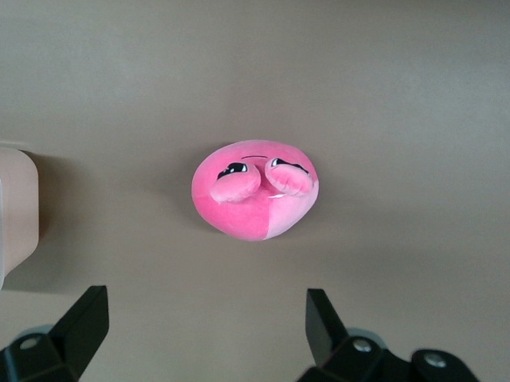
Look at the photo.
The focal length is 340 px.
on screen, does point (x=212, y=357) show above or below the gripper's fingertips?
Point (x=212, y=357) appears below the gripper's fingertips in the image.
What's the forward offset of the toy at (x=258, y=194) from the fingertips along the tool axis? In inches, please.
Looks like 10.2 inches.
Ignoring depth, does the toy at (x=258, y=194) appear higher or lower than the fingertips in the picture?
In the picture, the toy at (x=258, y=194) appears higher than the fingertips.
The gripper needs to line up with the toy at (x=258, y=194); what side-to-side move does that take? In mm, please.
45 millimeters right to line up with the toy at (x=258, y=194).
